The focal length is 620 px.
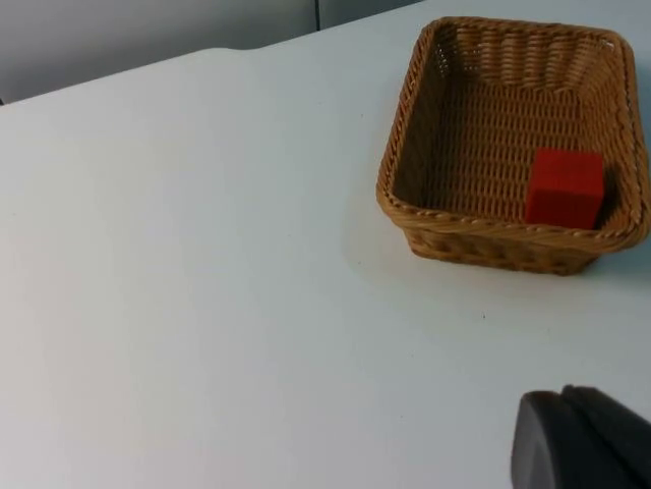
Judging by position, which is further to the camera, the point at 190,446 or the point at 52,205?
the point at 52,205

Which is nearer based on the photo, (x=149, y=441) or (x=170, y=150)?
(x=149, y=441)

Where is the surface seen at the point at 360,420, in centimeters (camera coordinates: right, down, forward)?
(2.1, 11.2, 42.8)

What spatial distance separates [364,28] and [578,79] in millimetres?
260

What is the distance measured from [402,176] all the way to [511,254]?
10.5 cm

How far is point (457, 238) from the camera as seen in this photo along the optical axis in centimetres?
47.7

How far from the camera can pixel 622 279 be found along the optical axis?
19.19 inches

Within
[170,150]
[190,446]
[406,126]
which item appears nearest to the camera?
[190,446]

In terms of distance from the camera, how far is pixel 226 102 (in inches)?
26.58

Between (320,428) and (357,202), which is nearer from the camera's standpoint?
(320,428)

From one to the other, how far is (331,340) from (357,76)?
342mm

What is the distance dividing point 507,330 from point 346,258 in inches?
5.53

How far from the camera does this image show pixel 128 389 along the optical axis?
1.493ft

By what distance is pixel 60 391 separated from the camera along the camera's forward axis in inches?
18.05

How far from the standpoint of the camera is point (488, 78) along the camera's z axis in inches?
25.47

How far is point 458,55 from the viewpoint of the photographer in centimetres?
63.7

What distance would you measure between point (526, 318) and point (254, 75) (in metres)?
0.412

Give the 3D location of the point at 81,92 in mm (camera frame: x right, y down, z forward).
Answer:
(-278, -183, 706)

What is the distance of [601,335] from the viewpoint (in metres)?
0.457

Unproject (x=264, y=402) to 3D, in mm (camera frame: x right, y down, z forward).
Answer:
(-45, 104, 441)

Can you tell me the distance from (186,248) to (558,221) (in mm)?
308

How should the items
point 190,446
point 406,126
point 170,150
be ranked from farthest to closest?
point 170,150
point 406,126
point 190,446

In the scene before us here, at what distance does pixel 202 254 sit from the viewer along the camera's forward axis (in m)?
0.534
